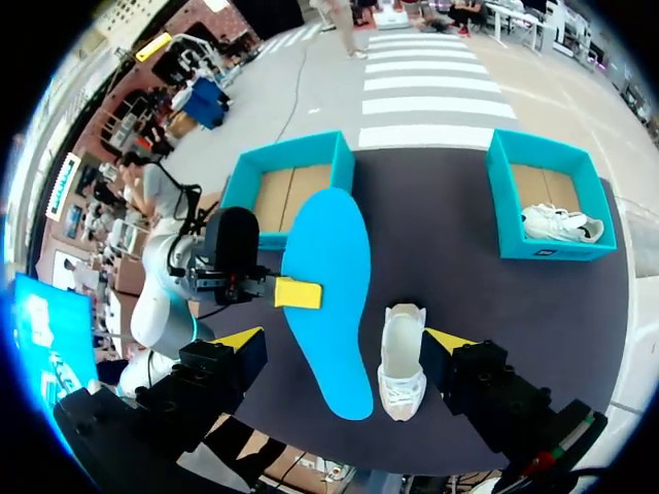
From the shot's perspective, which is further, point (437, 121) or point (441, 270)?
point (437, 121)

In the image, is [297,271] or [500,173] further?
[500,173]

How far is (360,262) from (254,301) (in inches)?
21.78

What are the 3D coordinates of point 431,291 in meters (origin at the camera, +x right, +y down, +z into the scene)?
(0.208, 0.091, 0.479)

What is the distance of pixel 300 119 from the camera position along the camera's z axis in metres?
1.89

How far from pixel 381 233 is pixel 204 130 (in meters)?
3.90

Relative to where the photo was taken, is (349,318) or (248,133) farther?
(248,133)

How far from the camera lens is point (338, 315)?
0.603ft

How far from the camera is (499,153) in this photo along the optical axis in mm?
377

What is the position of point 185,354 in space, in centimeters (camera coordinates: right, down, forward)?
(-6.3, 4.0, 6.2)

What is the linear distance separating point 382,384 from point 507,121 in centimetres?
215.0

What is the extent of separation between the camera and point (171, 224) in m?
1.37

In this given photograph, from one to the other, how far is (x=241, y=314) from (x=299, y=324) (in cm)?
54.1

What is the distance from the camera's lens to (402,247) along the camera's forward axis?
0.53 meters

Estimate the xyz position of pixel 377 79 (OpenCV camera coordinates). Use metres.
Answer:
(0.360, -1.868, 1.764)

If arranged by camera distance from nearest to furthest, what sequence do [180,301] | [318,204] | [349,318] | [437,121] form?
[349,318], [318,204], [180,301], [437,121]

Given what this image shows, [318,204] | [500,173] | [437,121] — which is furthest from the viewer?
[437,121]

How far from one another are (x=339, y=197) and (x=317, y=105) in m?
2.27

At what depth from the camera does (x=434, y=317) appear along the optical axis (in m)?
0.46

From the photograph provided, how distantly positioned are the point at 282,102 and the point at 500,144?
103.03 inches

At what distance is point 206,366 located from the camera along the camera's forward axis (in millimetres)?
61

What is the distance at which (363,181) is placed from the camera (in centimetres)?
60.5

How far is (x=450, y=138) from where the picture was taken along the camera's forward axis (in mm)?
1362
